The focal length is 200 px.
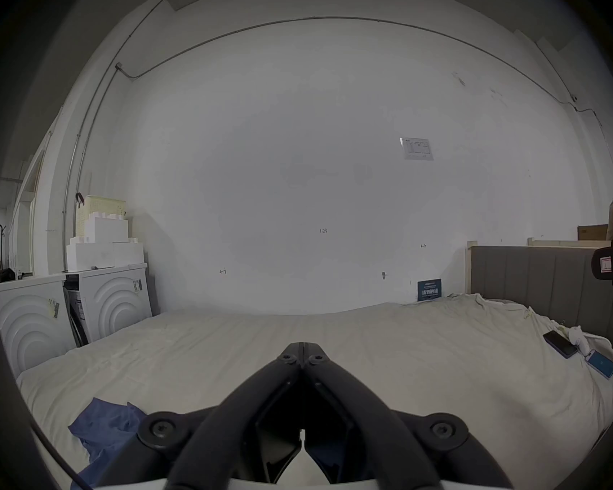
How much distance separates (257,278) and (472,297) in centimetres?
127.8

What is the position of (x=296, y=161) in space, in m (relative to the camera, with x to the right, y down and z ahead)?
(-0.063, -0.513, 1.194)

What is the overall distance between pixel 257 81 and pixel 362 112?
2.703 ft

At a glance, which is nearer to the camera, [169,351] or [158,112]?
[169,351]

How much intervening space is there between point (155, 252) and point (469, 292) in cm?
220.3

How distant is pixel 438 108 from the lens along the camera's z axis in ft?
3.656

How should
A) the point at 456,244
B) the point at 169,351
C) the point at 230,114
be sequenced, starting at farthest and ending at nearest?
the point at 230,114, the point at 456,244, the point at 169,351

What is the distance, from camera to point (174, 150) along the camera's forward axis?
1264mm

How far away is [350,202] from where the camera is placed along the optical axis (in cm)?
116.8

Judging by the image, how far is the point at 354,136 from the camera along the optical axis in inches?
46.01

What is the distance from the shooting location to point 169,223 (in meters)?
1.262

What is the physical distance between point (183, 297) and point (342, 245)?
113.5 cm

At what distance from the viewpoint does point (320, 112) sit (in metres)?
1.184

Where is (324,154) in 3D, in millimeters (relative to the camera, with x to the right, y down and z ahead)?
(109, -556, 1182)

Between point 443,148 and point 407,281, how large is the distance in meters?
0.961

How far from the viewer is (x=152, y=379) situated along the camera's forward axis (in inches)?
16.11

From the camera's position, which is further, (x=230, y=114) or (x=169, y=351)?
(x=230, y=114)

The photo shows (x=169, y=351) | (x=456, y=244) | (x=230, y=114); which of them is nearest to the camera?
(x=169, y=351)

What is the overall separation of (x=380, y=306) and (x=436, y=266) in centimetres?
45.5

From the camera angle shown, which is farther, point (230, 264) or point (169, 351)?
point (230, 264)

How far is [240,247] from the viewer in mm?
1213

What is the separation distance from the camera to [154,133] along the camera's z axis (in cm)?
128.7

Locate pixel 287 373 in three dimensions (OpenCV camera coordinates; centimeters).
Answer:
(-0.8, 5.6, 7.7)
